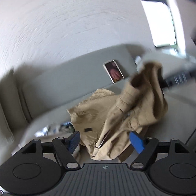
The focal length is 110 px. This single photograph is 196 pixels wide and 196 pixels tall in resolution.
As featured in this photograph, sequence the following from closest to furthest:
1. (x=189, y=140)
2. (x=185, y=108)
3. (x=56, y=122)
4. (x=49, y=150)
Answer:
1. (x=49, y=150)
2. (x=189, y=140)
3. (x=185, y=108)
4. (x=56, y=122)

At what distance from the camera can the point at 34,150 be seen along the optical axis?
7.9cm

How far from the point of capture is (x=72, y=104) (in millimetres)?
634

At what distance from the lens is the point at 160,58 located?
1.991 ft

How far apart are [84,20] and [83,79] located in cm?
47.3

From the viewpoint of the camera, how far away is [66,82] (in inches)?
29.37

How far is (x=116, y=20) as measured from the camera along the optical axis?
742 millimetres

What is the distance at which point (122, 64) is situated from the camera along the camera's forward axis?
2.444 ft

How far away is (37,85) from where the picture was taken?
0.740 meters

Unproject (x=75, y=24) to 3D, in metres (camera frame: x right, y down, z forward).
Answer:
(-0.180, -0.559, 0.713)

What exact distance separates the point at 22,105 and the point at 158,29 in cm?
145.7

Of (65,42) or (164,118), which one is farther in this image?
(65,42)

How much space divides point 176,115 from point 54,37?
90.0 centimetres

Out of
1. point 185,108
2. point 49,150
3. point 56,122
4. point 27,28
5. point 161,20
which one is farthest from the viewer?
point 161,20

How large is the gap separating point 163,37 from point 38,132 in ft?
4.565

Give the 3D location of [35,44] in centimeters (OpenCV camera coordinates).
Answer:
(-50.1, -43.0, 70.6)

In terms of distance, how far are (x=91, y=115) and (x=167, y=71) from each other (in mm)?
447

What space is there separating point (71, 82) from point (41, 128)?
36.5 cm

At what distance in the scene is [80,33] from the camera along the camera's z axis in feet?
2.453

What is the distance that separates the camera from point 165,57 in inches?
22.86

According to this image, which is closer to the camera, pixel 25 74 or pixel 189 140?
pixel 189 140

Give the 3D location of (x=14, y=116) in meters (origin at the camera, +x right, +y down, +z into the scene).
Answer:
(-0.611, 0.121, 0.634)

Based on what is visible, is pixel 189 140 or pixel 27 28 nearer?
pixel 189 140
